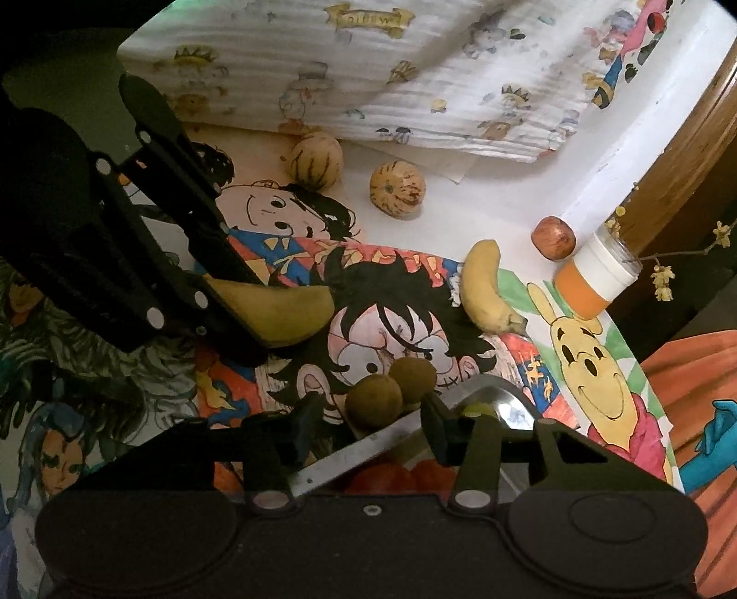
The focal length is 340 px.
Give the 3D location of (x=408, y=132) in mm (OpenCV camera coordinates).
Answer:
(36, -185, 308)

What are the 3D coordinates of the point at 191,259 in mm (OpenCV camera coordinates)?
(-107, -35, 184)

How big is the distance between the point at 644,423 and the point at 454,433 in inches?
14.89

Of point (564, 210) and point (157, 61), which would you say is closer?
point (157, 61)

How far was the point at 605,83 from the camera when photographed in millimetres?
293

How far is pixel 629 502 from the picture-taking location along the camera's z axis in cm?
4.2

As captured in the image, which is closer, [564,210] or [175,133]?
[175,133]

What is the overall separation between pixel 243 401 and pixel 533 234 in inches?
18.34

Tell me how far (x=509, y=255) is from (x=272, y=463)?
0.393 meters

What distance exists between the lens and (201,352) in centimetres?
15.6

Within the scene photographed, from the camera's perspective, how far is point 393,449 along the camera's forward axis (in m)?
0.161

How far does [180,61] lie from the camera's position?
0.186 meters

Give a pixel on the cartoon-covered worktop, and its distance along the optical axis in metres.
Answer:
(277,212), 0.252 metres

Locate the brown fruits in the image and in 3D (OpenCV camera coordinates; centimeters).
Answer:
(392, 392), at (1.0, 3.7, 16.7)

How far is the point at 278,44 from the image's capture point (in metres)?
0.204

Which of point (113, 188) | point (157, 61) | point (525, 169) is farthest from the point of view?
point (525, 169)

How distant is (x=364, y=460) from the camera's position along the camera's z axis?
14.8cm

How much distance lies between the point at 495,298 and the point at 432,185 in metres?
0.211

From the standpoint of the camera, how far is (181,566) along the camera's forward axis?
3.3 cm
